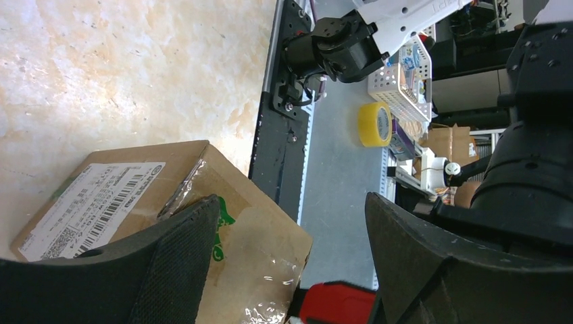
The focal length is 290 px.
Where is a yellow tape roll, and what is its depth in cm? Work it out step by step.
Location: (375, 118)
Endpoints: (375, 102), (375, 146)
Apparent size = 146 - 102 = 44 px
True size ≈ 10.1 cm
Distance = focal length * true size / apparent size = 290 * 10.1 / 44 = 66.6 cm
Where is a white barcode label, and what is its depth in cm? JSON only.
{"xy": [76, 227], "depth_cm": 17.6}
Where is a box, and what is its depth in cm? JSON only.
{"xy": [132, 185], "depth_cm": 17.0}
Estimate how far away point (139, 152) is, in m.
0.20
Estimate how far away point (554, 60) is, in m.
0.20
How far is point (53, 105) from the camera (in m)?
0.24
